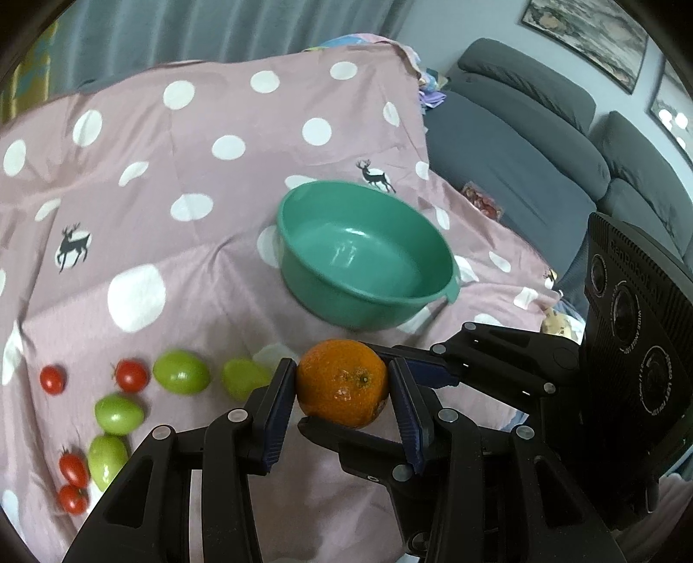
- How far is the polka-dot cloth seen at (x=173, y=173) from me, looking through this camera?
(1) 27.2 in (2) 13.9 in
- 2
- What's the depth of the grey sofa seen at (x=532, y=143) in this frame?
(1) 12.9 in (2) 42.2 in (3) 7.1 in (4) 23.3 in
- 4
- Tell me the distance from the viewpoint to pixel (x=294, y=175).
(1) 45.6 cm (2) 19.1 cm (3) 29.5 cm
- 1
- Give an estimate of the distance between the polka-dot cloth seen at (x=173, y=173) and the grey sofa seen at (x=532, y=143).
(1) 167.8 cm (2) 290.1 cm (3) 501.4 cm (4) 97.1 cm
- 4
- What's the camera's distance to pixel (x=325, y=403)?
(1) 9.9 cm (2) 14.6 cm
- 1
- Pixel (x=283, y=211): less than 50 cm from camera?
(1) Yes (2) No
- 1
